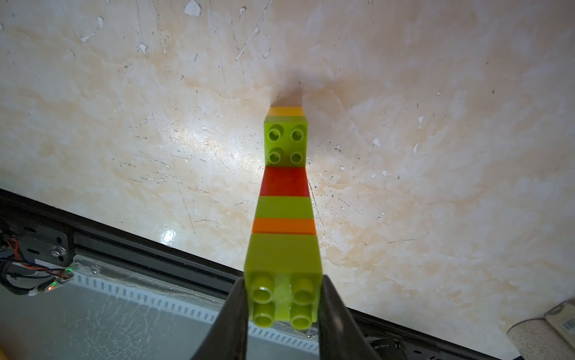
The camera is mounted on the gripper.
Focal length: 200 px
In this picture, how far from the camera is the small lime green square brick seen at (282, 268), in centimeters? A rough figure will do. 8 cm
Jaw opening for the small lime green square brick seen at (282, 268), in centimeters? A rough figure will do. 3 cm
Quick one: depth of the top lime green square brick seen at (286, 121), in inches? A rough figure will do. 6 in
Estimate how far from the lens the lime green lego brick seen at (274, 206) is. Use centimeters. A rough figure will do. 11 cm
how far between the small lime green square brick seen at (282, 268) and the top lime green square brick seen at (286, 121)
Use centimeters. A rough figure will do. 9 cm
